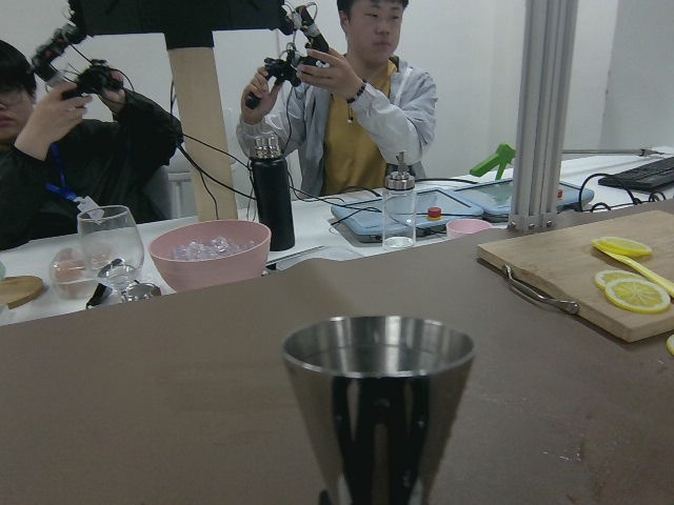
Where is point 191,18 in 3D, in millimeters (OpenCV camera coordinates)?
(-309, -501, 1032)

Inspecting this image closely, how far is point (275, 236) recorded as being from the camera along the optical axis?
98.8 cm

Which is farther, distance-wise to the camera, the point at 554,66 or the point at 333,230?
the point at 333,230

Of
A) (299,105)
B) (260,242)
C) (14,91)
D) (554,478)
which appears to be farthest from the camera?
(299,105)

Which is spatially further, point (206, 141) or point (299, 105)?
point (299, 105)

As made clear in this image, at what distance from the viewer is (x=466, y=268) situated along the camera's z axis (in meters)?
0.624

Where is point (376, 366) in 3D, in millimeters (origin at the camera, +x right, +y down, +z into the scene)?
(14, 40, 177)

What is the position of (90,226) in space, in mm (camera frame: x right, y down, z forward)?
(-304, -35, 602)

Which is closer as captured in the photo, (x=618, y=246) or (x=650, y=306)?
(x=650, y=306)

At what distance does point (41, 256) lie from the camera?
1052mm

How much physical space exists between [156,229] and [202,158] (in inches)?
8.17

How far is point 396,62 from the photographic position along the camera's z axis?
1.567 meters

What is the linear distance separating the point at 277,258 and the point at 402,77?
0.827 metres

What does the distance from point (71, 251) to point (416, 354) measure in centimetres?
88.4

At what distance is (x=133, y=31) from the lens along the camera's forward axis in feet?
3.310

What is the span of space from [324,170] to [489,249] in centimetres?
105.7

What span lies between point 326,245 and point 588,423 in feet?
2.282

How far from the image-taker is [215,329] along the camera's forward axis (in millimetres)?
518

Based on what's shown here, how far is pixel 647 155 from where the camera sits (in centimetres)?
159.8

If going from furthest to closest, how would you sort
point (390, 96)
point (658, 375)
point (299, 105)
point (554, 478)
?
point (299, 105)
point (390, 96)
point (658, 375)
point (554, 478)

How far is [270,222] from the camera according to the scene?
3.203 feet

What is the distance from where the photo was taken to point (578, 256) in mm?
601

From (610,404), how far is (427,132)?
1078 millimetres
